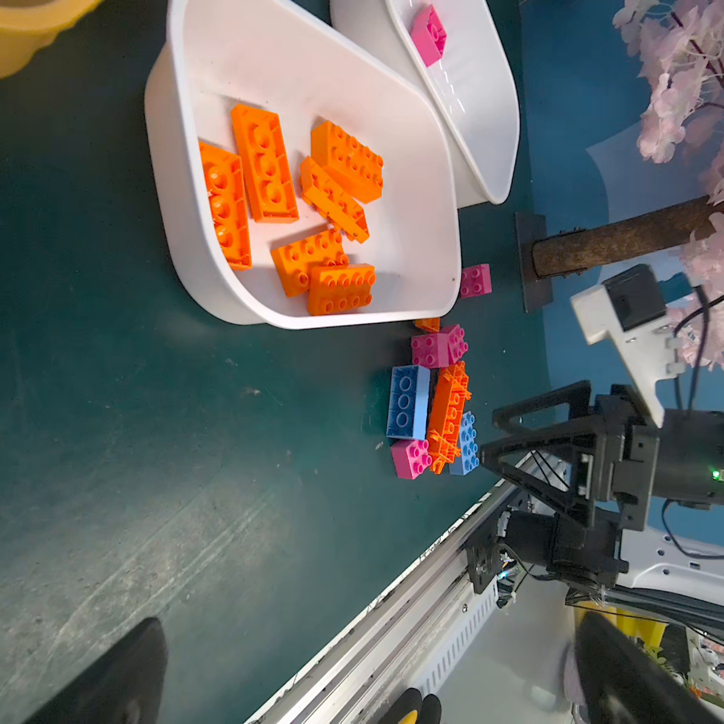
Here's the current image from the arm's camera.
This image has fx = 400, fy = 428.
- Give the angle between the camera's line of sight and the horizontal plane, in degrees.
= 42
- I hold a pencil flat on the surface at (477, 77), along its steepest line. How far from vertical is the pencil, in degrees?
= 16
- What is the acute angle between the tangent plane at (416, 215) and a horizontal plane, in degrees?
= 80
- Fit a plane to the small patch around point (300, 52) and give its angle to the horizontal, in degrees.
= 83
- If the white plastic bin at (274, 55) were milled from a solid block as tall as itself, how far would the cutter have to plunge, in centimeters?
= 6.2
